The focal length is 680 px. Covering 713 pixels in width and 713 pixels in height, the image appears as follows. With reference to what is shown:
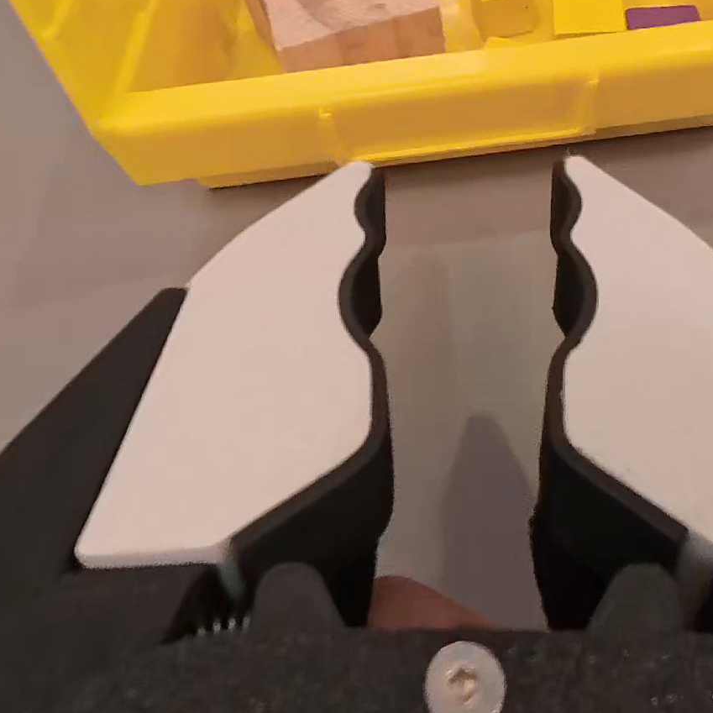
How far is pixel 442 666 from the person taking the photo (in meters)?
0.056

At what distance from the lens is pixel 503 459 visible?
7.02 inches

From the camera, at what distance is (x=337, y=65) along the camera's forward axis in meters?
0.199

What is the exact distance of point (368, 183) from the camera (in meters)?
0.114

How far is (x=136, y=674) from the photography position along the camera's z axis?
59mm

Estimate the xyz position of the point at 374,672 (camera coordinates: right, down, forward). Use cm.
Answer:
(0.2, 2.2, 5.6)

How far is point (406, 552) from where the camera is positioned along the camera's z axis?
0.575ft

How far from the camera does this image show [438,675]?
0.056 meters

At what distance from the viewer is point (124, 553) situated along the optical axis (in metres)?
0.071

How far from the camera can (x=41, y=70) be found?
294mm
